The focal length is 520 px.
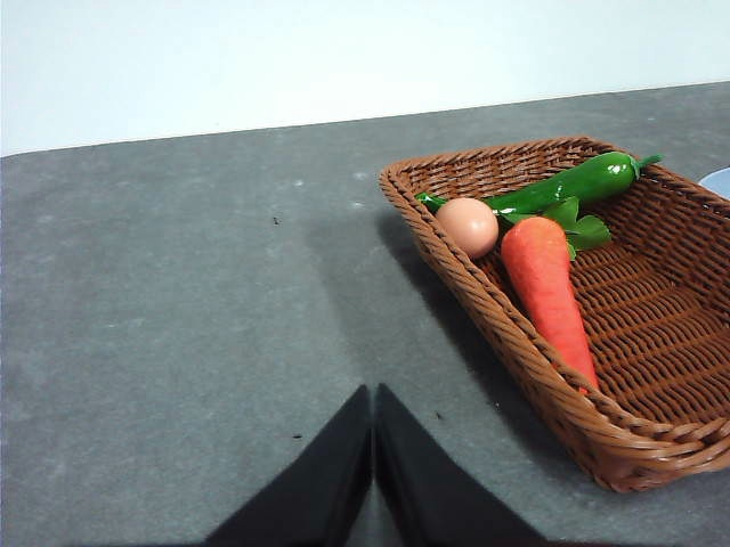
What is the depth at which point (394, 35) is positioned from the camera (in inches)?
25.97

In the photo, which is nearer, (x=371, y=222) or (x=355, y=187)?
(x=371, y=222)

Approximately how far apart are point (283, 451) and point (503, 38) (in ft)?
2.079

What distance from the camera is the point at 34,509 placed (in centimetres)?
23.4

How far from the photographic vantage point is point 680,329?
304 mm

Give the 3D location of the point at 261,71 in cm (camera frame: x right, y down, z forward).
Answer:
(-13.9, -25.3, 64.8)

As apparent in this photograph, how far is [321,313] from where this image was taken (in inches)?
13.70

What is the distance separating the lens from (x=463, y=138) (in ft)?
2.090

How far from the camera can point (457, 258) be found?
0.284 m

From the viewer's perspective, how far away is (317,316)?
0.347 metres

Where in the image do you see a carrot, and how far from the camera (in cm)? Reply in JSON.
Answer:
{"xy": [548, 286], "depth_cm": 29.4}

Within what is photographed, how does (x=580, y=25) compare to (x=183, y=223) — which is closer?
(x=183, y=223)

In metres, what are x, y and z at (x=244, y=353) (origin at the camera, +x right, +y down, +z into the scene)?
(-0.079, 0.049, 0.317)

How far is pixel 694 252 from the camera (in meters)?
0.334

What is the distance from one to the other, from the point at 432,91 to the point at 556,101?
187mm

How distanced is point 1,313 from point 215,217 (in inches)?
7.13

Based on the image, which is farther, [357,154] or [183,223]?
[357,154]

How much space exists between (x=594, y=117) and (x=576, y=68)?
104mm
